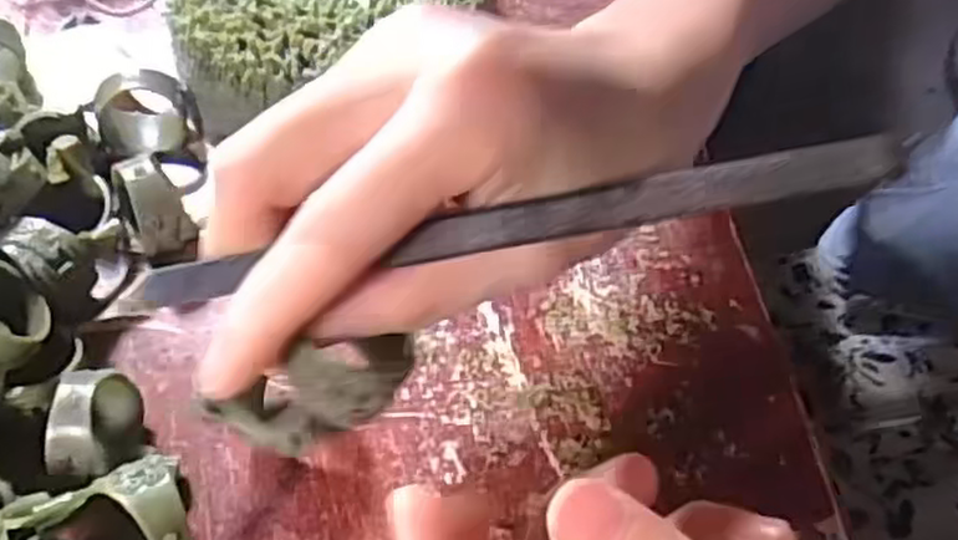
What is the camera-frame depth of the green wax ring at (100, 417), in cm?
22.2
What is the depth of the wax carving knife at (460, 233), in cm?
18.0
